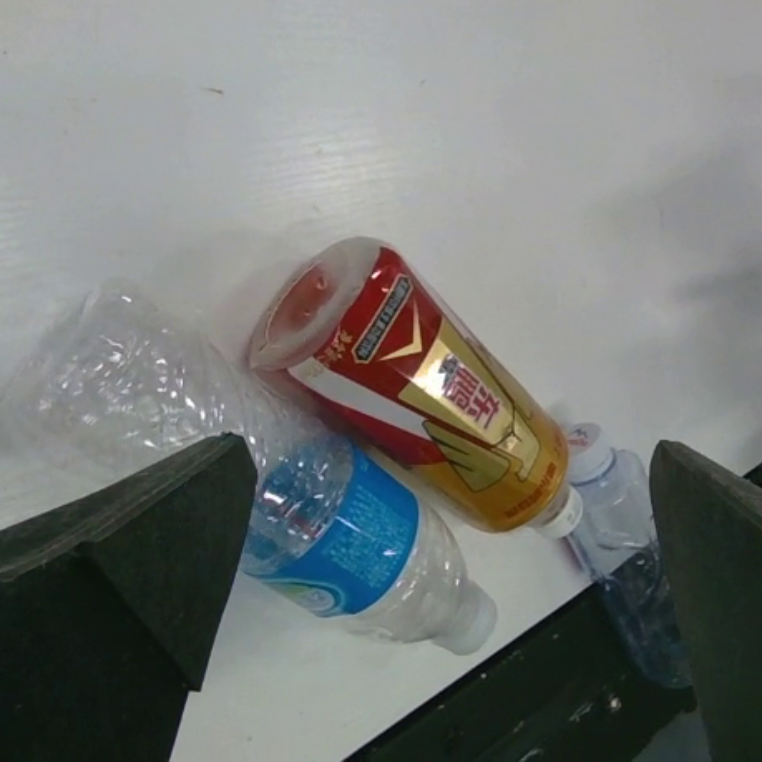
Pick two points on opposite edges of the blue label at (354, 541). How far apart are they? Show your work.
Physical size ≈ 5.9 cm
Edge pixels: (307, 608), (397, 481)
Apparent size = sqrt((397 - 307)^2 + (608 - 481)^2) = 156 px
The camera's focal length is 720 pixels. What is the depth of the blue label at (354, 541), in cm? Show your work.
Distance from the camera = focal length * physical size / apparent size = 720 * 5.9 / 156 = 27.2 cm
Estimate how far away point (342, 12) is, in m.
0.33
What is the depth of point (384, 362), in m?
0.27
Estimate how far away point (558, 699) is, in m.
0.43
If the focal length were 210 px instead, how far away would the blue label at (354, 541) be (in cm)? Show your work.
Distance from the camera = focal length * physical size / apparent size = 210 * 5.9 / 156 = 7.9 cm
